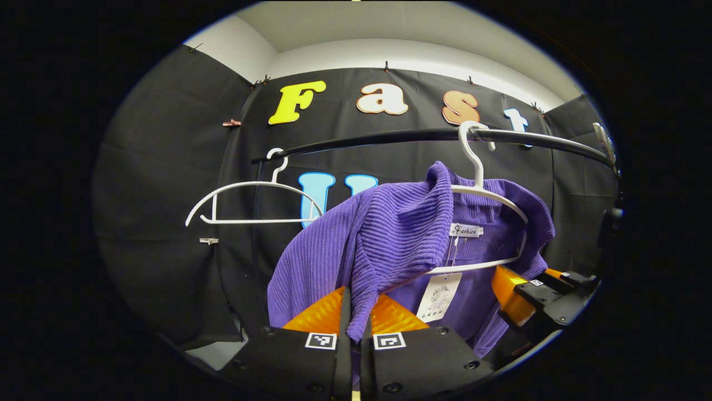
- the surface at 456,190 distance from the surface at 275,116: 96.0 centimetres
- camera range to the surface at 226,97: 66.9 centimetres
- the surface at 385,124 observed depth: 69.4 centimetres
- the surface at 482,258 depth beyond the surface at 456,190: 2.6 centimetres
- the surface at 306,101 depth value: 74.6 centimetres
